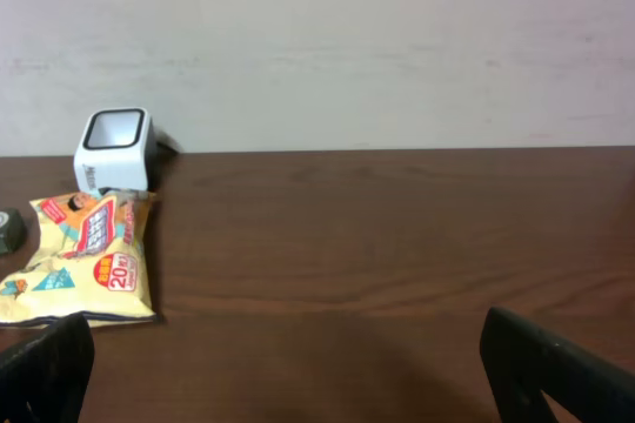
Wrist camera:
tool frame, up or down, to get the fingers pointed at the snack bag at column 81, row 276 It's down.
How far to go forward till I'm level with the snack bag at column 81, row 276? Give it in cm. Approx. 17.7cm.
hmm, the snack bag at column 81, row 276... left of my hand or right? The answer is left.
